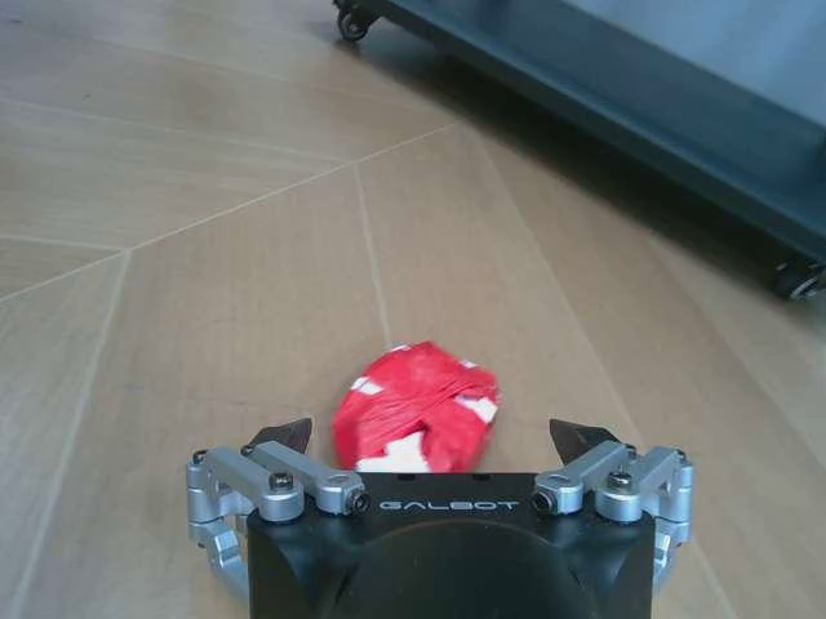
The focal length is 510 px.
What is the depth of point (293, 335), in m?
0.266
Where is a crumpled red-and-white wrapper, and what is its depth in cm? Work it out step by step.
Location: (414, 417)
Opposite edges: (341, 404), (497, 409)
Size in pixels = √((497 - 341)² + (409 - 404)²) = 156 px
Physical size ≈ 7.1 cm
Depth = focal length × physical size / size in pixels = 510 × 7.1 / 156 = 23.2 cm
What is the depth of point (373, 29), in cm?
68.3
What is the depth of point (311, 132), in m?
0.428
